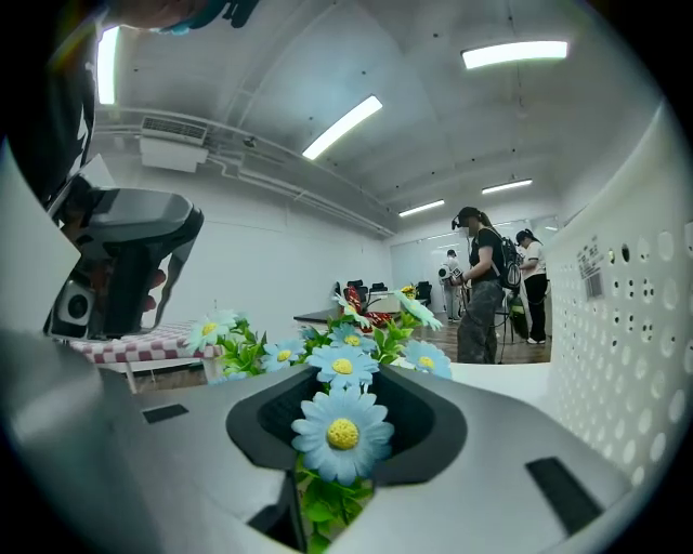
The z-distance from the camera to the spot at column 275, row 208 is 285 cm.
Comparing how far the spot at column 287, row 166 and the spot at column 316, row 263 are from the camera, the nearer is the spot at column 287, row 166.
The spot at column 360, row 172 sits 357 cm from the camera.
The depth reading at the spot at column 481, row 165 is 278 cm.
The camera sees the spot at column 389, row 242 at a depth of 577 cm.
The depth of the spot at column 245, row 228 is 242 cm.
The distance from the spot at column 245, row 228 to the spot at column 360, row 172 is 295 cm.
